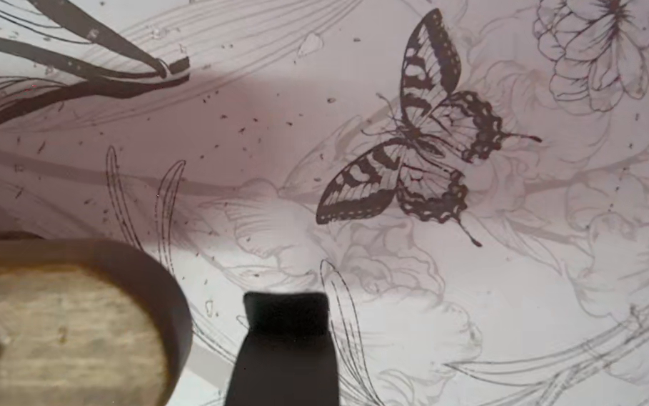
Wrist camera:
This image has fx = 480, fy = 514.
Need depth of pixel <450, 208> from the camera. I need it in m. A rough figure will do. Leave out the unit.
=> 0.20
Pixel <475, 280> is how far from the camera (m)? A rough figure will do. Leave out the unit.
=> 0.20
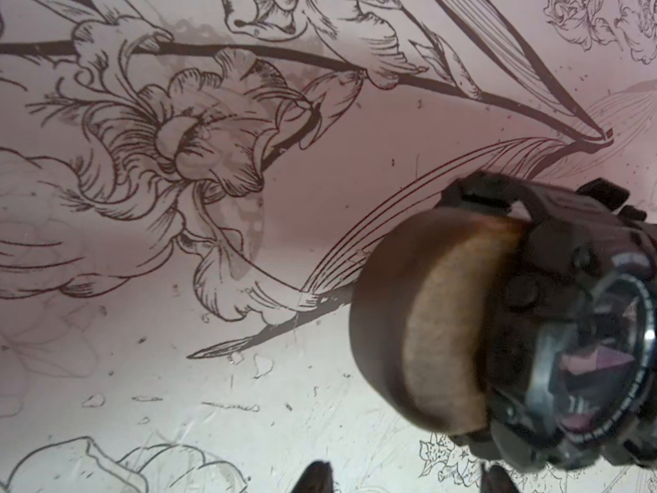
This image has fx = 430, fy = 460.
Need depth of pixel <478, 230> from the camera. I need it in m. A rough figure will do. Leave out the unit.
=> 0.09
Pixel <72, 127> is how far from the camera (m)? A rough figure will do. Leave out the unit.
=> 0.14
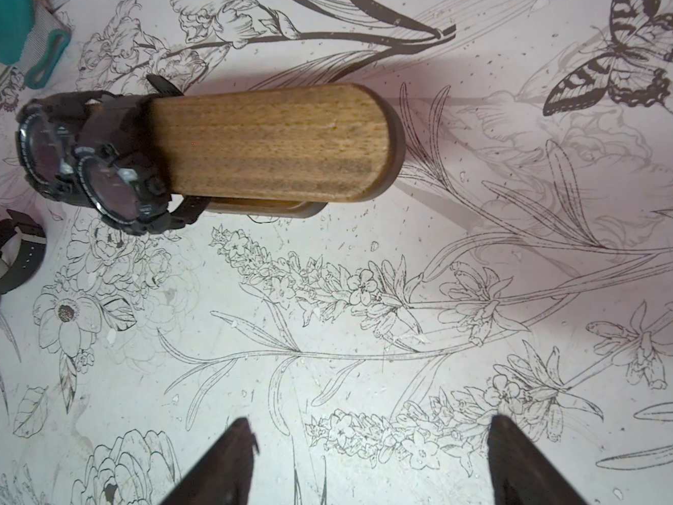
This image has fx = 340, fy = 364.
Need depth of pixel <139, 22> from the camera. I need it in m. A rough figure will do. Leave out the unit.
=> 0.36
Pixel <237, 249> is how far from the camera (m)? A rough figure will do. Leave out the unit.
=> 0.27
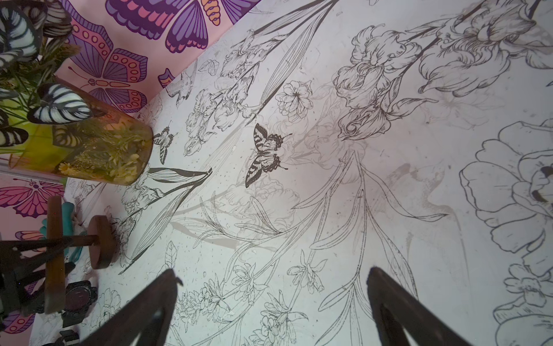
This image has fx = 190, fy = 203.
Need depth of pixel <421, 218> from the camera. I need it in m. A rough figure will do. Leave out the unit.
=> 0.17
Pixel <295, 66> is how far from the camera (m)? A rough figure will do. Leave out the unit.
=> 0.29
